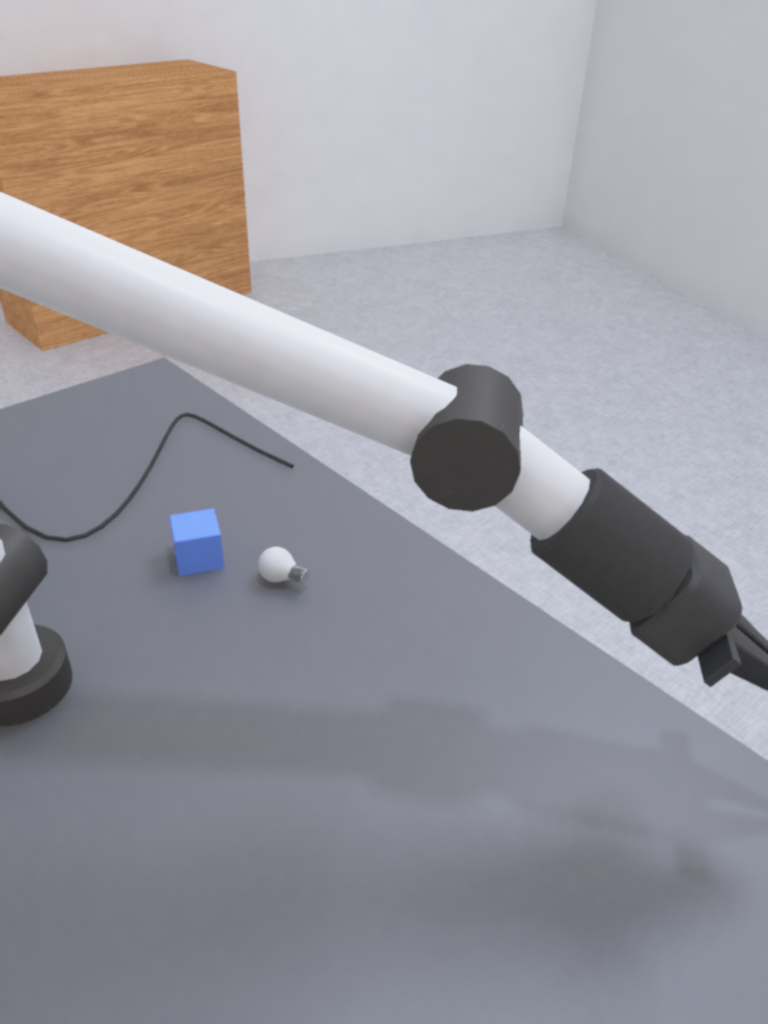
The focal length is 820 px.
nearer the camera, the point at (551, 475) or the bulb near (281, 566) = The point at (551, 475).
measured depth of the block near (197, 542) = 72.8 centimetres.
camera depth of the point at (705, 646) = 46.9 centimetres.
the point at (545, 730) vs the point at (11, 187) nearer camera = The point at (545, 730).
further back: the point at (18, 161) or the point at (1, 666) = The point at (18, 161).
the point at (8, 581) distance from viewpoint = 55.3 centimetres.
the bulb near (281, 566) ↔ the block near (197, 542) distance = 7.8 centimetres.
